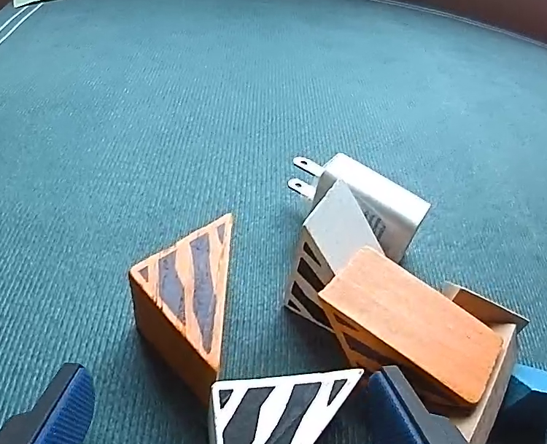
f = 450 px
Input: Can you tell how far the spot at pixel (219, 283) is from the camera?
Output: Approximately 12.7 cm
Input: Give me the range from the camera to the spot at pixel (401, 382).
Output: Approximately 10.4 cm
Input: Please compute the straight-line distance between the spot at pixel (486, 164) and the spot at pixel (201, 320).
Output: Approximately 21.1 cm
Input: What's the camera depth reading for the spot at pixel (292, 343)?
Output: Approximately 15.0 cm
Input: In this picture, how far from the camera is the spot at pixel (201, 320)?
Output: Approximately 11.7 cm
